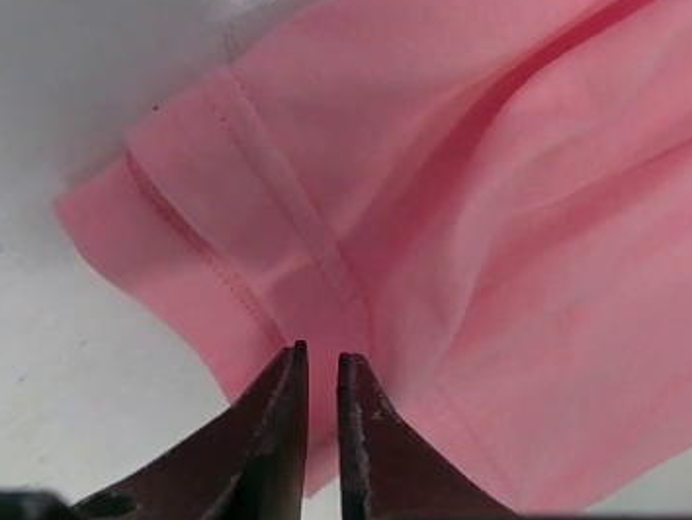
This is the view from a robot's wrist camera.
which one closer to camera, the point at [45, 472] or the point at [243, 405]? the point at [243, 405]
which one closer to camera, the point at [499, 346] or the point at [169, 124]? the point at [169, 124]
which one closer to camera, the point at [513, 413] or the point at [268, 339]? the point at [268, 339]
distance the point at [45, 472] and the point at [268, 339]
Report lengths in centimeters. Roughly 7.1 centimetres in a straight line.
